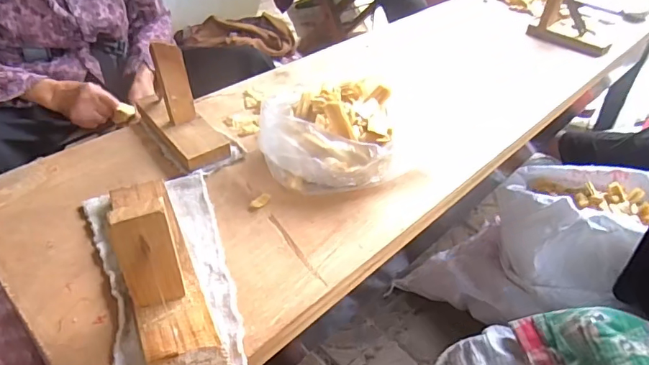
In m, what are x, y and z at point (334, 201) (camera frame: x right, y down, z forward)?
(0.012, 0.023, 0.574)

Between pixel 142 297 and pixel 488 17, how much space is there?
993 millimetres

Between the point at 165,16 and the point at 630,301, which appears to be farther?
the point at 165,16

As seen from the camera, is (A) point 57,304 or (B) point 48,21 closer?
(A) point 57,304

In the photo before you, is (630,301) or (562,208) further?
(562,208)

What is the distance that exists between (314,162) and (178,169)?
0.18 meters

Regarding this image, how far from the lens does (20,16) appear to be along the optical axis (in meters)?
0.80

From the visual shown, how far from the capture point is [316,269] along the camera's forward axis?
1.607ft

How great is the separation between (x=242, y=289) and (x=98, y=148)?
0.31 metres

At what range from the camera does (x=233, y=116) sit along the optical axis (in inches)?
27.87

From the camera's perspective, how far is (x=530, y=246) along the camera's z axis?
905 mm

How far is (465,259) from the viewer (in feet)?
3.47

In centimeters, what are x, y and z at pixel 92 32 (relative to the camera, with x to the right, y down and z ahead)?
(-42.8, -27.7, 87.9)

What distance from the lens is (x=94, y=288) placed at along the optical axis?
460mm

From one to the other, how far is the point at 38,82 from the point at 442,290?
0.85 m

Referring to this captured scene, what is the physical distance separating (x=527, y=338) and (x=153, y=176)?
24.56 inches

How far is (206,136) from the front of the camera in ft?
2.06

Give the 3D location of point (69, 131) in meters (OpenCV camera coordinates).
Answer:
(-0.478, -0.096, 0.896)

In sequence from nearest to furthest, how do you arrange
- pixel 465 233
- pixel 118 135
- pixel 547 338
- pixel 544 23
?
pixel 118 135, pixel 547 338, pixel 544 23, pixel 465 233

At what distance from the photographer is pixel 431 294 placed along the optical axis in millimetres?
1024

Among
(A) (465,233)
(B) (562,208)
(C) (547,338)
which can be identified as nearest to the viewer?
(C) (547,338)

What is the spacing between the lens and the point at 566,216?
0.85 m

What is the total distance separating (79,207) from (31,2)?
1.552 feet
